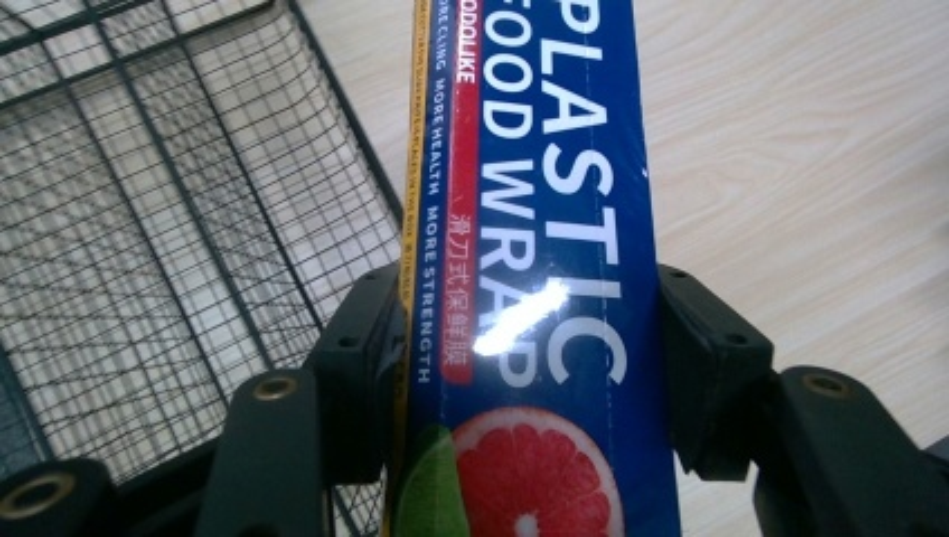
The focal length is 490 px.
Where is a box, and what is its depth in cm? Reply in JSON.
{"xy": [536, 455], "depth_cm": 7.8}
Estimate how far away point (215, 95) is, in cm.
32.1
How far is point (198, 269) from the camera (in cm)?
31.0
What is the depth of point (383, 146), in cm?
33.1
